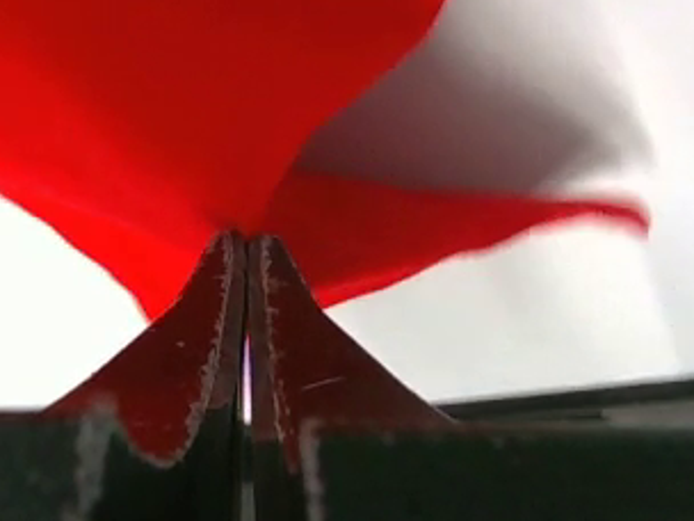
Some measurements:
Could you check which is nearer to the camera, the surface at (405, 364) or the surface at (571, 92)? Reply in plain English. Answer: From the camera's viewpoint, the closer of the surface at (405, 364) and the surface at (571, 92) is the surface at (571, 92).
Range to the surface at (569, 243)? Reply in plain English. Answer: Along the camera's viewing axis, the surface at (569, 243) is 26.7 cm out.
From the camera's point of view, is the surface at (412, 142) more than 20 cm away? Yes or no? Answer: Yes
